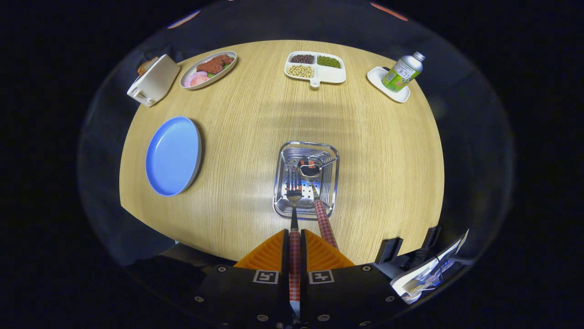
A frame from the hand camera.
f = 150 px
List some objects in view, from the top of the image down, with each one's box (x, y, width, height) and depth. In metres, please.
white divided plate: [284, 51, 62, 37], 0.290 m
white divided plate: [367, 66, 43, 37], 0.295 m
metal tray: [273, 141, 66, 79], 0.274 m

